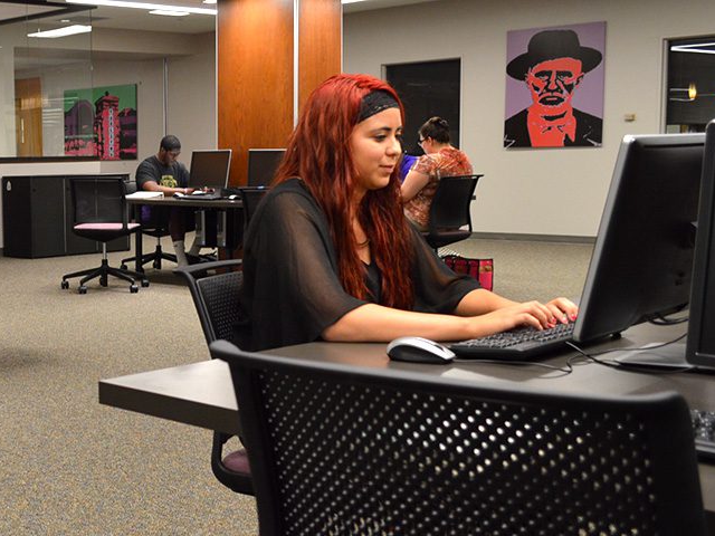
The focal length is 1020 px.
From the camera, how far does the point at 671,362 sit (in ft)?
5.28

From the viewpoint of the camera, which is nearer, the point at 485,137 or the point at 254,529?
the point at 254,529

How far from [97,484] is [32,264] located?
6627 mm

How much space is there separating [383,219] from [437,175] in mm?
4570

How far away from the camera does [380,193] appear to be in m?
2.15

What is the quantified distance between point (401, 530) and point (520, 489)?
130mm

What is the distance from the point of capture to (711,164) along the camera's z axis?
1351 mm

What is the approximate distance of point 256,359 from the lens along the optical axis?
843 mm

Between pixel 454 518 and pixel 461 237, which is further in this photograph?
pixel 461 237

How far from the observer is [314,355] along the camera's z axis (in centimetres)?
164

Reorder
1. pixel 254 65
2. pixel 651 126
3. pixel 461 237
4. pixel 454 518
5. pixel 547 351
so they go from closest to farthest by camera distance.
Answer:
pixel 454 518 < pixel 547 351 < pixel 461 237 < pixel 254 65 < pixel 651 126

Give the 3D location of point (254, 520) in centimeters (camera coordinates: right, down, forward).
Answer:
(-28, 69, 276)

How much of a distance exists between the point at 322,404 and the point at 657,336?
1228 mm

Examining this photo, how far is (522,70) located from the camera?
11.3m

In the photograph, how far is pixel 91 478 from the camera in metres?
3.12

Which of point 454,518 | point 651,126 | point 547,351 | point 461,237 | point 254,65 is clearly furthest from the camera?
point 651,126

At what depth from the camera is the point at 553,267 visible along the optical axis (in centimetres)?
897

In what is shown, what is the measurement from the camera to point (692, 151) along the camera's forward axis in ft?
5.15

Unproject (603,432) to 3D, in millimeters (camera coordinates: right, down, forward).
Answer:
(166, 111, 686)

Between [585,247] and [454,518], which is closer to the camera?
[454,518]

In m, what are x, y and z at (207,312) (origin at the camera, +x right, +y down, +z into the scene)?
(-0.30, 0.09, 2.00)

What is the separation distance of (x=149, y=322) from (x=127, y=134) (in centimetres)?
1029

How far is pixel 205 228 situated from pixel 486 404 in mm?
7514
